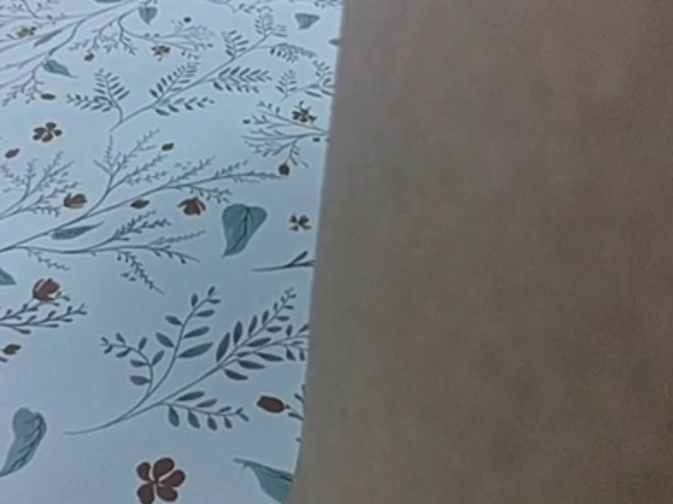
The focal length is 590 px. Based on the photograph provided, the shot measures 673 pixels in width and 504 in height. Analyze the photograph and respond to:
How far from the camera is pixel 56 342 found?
20.2cm

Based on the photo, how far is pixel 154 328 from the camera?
0.21 m

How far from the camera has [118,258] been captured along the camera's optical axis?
235mm

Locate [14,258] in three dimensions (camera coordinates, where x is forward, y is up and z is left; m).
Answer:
(0.225, -0.003, 0.137)

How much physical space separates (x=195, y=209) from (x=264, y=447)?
11.8cm

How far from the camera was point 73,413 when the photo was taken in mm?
185

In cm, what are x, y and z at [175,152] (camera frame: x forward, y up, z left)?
(28.6, 5.0, 8.1)

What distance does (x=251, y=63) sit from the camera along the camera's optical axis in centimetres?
35.8

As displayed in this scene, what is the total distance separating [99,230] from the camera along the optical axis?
0.800ft

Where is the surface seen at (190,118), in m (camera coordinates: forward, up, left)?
(0.310, 0.073, 0.080)

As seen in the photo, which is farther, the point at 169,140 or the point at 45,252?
the point at 169,140

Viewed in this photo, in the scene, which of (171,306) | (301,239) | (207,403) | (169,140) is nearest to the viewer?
(207,403)

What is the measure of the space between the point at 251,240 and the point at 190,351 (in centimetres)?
6.2

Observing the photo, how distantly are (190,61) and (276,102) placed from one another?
71 millimetres

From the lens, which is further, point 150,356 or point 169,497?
point 150,356

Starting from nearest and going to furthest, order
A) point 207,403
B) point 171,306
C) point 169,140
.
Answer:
point 207,403
point 171,306
point 169,140

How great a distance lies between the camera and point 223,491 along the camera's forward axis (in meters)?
0.18

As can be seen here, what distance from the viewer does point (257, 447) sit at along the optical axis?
0.19 meters

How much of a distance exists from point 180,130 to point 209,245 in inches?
3.41

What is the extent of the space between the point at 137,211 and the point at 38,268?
53mm

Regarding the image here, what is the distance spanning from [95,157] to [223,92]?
0.298 ft

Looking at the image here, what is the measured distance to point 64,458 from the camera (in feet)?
0.57

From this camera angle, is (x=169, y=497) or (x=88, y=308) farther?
(x=88, y=308)
